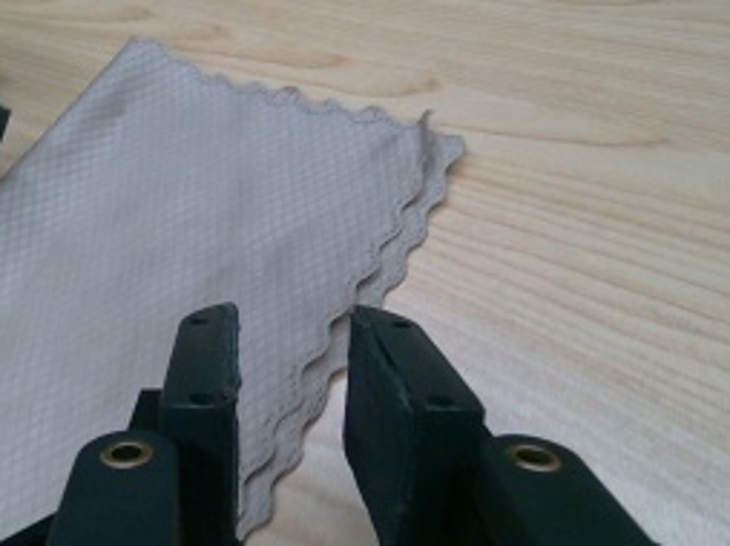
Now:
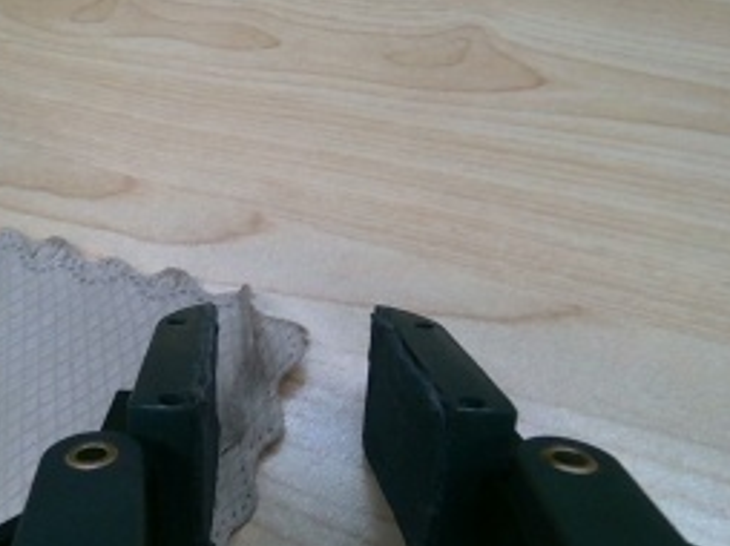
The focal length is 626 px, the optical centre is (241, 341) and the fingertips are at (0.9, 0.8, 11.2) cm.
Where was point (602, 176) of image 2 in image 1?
[698, 60]
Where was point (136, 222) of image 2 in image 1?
[344, 82]
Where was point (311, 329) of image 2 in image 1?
[468, 146]
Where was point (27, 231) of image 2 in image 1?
[268, 83]
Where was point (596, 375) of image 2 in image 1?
[672, 178]
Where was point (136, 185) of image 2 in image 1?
[344, 60]
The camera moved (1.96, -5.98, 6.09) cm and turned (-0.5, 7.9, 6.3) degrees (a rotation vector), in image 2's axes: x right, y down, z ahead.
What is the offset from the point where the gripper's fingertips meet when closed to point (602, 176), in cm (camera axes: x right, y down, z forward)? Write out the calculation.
In image 1: (698, 60)
Lens distortion: small
Without the rotation = (698, 60) rotated by (0.5, -7.9, -6.3) degrees = (549, 36)
Shift in y = 36 - 176 = -140 px
Pixels from centre = 36 - 341 = -305 px
Depth = (focal length * move down - pixels from centre * move ahead) / shift = (626 * (-5.98) - (-305) * 6.09) / (-140) = (-3743.48 - (-1857.45)) / (-140) = -1886.03 / (-140) = 13.5 cm
Right of the camera = (x - centre x) * depth / focal length = (602 - 241) * 13.5 / 626 = 7.8 cm
Down from the camera = (y - centre y) * depth / focal length = (176 - 341) * 13.5 / 626 = -3.6 cm
Offset = (right, down, depth) - fingertips = (7.8, -3.6, 13.5) - (0.9, 0.8, 11.2) = (6.9, -4.4, 2.3) cm
Between the fingers? no
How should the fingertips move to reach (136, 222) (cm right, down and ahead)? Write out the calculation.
In image 1: (344, 82)
Lens distortion: small
Without the rotation = (344, 82) rotated by (0.5, -7.9, -6.3) degrees = (228, 73)
Shift in y = 73 - 222 = -149 px
Pixels from centre = 73 - 341 = -268 px
Depth = (focal length * move down - pixels from centre * move ahead) / shift = (626 * (-5.98) - (-268) * 6.09) / (-149) = (-3743.48 - (-1632.12)) / (-149) = -2111.36 / (-149) = 14.2 cm
Right of the camera = (x - centre x) * depth / focal length = (136 - 241) * 14.2 / 626 = -2.4 cm
Down from the camera = (y - centre y) * depth / focal length = (222 - 341) * 14.2 / 626 = -2.7 cm
Offset = (right, down, depth) - fingertips = (-2.4, -2.7, 14.2) - (0.9, 0.8, 11.2) = (-3.3, -3.5, 3.0) cm
Between the fingers? no
